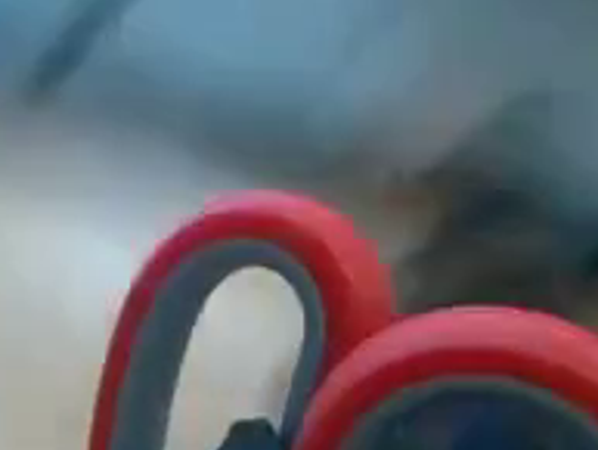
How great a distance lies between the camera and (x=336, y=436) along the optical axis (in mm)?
91

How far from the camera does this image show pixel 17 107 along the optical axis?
0.523 m

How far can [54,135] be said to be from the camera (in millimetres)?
507

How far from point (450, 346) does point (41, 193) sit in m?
0.409

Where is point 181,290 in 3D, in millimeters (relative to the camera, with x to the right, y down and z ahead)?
(-15, 8, 123)

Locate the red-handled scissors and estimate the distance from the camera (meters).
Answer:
[385,436], 0.091 meters

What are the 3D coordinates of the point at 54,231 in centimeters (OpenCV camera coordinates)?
(-11.2, 0.3, 45.6)

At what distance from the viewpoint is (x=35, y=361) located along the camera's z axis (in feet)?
1.315

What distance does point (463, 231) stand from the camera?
46.3cm

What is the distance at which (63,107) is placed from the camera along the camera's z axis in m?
0.523

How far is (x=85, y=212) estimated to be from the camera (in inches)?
18.31

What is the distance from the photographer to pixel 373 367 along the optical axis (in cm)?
8.9
